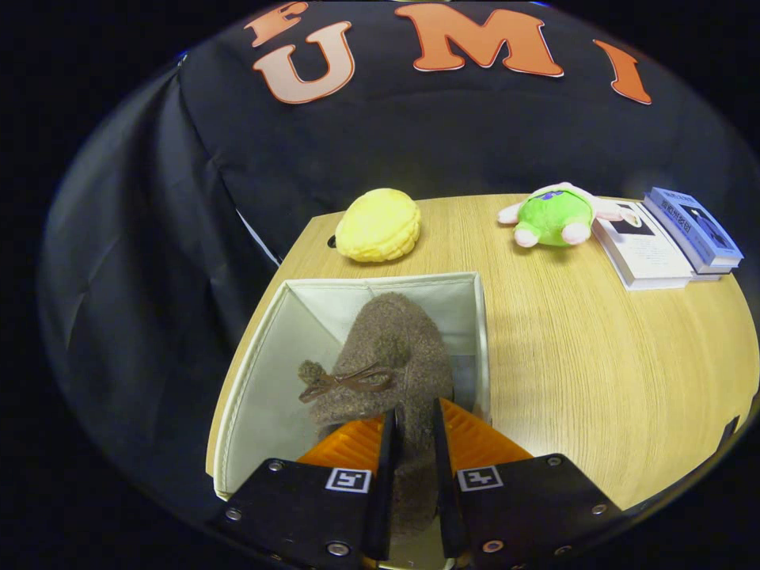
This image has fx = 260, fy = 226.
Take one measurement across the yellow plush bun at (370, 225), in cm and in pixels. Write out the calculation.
True size: about 14.3 cm
Edges: (338, 225), (419, 225)
Size in pixels = 419 - 338 = 81 px
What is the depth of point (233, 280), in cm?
71.1
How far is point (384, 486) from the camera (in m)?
0.065
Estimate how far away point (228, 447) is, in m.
0.128
